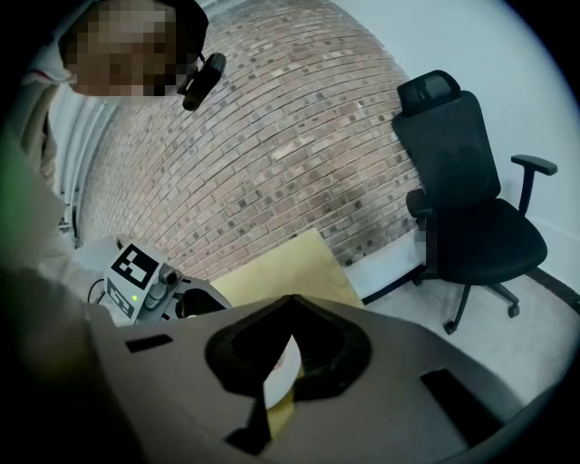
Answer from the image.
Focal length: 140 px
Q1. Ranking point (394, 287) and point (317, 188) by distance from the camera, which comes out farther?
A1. Point (394, 287).

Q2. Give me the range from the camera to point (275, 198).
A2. 26.9 in.

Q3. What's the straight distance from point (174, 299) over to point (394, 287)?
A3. 44.1 in.

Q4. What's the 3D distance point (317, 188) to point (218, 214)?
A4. 21.8 in.

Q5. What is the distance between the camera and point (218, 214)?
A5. 27.8 in.

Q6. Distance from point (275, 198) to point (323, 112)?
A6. 20.0 in.

